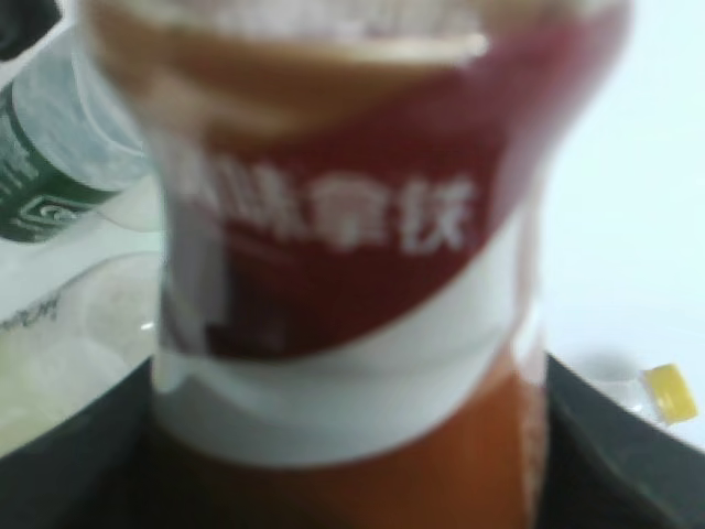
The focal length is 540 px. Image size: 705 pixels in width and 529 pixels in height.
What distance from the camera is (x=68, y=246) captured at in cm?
25.5

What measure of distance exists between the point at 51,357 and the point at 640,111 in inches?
14.28

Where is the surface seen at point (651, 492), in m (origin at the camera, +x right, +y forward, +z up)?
(0.033, 0.060, -0.027)

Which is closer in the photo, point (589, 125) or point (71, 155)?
point (71, 155)

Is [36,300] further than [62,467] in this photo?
Yes

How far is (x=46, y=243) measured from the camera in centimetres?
24.2

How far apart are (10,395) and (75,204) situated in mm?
78

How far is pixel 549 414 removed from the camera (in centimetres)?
8.0

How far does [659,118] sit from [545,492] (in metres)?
0.350

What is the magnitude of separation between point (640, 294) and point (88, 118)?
0.324 metres

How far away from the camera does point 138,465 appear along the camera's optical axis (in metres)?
0.069

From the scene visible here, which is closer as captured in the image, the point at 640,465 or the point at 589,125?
the point at 640,465

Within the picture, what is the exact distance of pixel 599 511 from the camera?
0.061 metres

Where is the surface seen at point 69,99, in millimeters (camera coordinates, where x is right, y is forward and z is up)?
(-91, 175, 46)

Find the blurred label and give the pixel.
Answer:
(343, 220)

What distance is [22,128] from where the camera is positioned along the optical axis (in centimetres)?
18.2

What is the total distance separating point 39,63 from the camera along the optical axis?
0.176 metres

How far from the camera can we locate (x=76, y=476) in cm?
6.5
